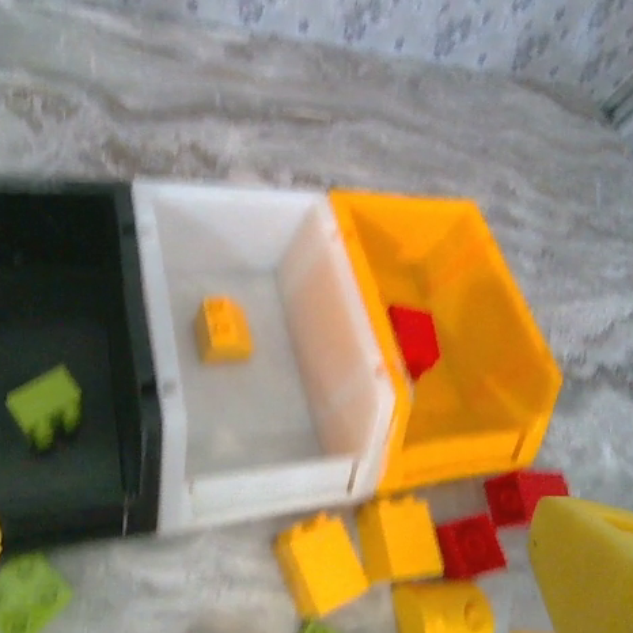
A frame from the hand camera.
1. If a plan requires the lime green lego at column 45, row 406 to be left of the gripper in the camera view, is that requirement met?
Yes.
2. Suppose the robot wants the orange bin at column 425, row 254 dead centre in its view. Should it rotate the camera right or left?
Right.
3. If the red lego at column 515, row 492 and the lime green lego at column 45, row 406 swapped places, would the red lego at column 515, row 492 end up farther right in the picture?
No.
